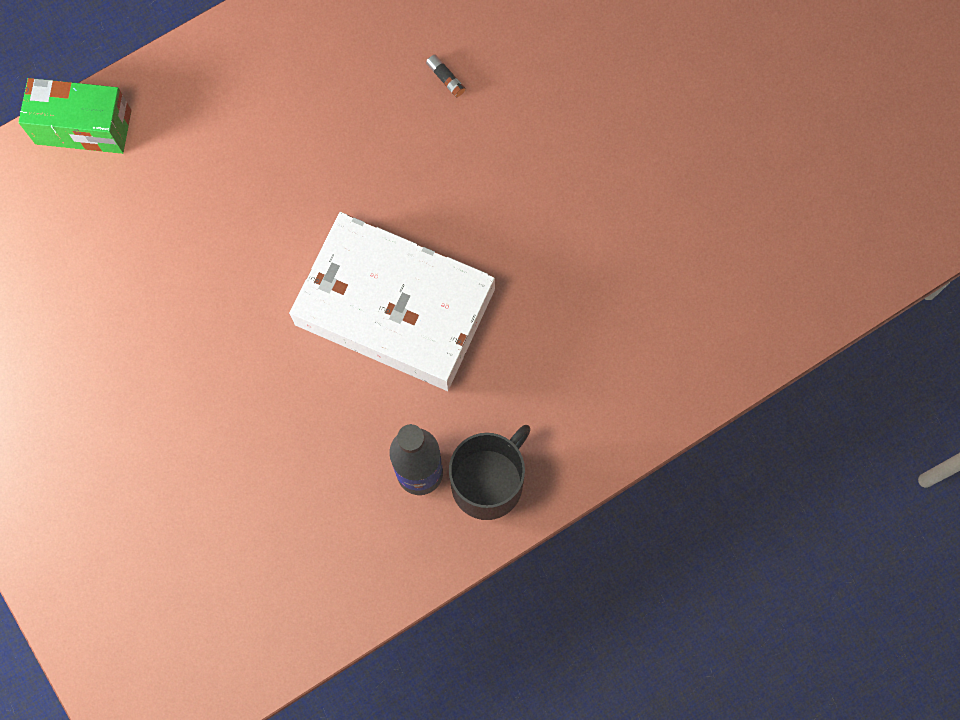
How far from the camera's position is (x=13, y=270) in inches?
73.64

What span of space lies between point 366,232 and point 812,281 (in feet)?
1.949

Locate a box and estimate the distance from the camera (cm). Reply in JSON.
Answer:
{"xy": [75, 115], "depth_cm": 184.6}

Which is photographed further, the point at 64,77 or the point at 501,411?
the point at 64,77

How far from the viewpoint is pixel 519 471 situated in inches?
69.67

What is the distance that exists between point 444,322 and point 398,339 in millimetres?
63

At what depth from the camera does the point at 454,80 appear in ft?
6.289

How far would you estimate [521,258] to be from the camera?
1.872 metres

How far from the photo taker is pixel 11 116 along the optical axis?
9.554 ft

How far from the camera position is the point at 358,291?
180.0 cm

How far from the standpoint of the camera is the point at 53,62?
294.2 centimetres

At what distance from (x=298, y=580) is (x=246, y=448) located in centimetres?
18.4

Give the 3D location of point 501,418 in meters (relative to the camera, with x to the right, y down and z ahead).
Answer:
(0.028, 0.076, 1.818)

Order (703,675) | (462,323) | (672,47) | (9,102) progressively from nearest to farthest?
(462,323) → (672,47) → (703,675) → (9,102)

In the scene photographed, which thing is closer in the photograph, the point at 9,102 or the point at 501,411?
the point at 501,411

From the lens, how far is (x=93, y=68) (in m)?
2.938

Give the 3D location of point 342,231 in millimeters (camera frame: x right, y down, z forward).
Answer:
(-179, -167, 1821)

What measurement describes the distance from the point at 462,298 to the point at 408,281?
0.240 ft
